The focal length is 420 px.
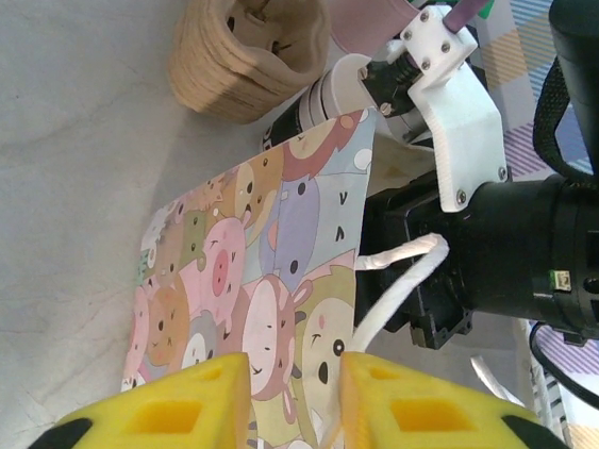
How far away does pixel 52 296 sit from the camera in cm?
32.3

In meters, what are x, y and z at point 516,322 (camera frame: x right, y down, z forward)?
(0.353, 0.160, 0.686)

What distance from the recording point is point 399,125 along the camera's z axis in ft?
0.587

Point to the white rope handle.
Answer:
[400,283]

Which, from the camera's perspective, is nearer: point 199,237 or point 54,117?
point 199,237

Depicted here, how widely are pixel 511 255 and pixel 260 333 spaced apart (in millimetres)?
100

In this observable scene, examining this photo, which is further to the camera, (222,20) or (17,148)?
(17,148)

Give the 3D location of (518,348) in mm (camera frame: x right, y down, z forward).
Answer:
(352, 199, 676)

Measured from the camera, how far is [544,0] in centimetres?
71.2

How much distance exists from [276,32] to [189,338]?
0.280m

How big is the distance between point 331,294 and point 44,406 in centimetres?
28.2

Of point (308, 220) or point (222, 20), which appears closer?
point (308, 220)

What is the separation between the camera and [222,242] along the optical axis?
0.219 m

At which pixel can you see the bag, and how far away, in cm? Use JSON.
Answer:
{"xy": [266, 226], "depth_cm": 18.3}

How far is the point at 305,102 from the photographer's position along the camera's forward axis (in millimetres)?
370

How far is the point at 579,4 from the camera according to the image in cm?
9.4

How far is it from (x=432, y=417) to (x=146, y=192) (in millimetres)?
355

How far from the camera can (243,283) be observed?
18.9cm

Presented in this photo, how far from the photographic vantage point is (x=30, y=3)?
0.350m
